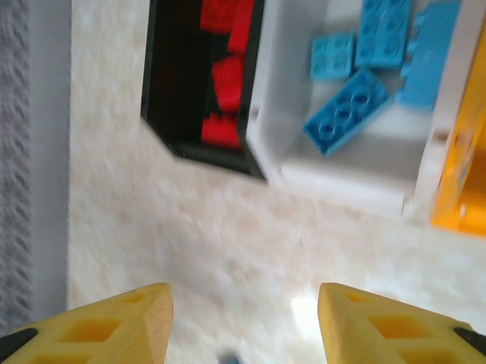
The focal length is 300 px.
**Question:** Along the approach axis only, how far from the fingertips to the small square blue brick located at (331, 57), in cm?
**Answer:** 18.1 cm.

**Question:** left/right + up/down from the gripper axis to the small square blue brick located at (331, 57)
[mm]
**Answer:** 68 mm right, 62 mm up.

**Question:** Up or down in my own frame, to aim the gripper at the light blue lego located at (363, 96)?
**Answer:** Up.

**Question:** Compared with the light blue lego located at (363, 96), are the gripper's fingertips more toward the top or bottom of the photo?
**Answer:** Bottom.

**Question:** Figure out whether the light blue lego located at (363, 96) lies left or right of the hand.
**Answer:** Right.

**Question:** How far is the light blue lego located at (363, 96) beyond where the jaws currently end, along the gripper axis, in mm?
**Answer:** 159 mm.

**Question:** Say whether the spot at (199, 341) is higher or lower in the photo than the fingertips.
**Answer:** Lower.

